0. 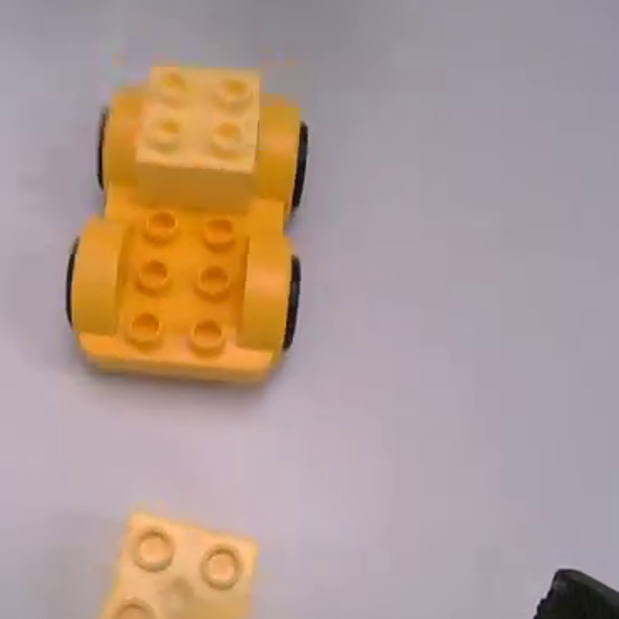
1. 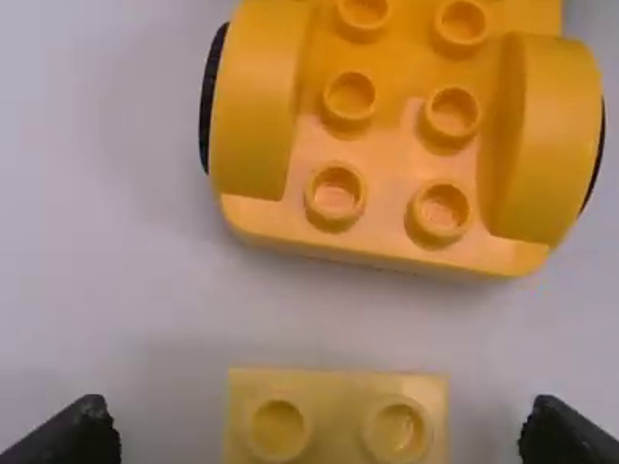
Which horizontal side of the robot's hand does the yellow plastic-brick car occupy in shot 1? Right.
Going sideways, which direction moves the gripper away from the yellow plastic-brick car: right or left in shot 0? Right.
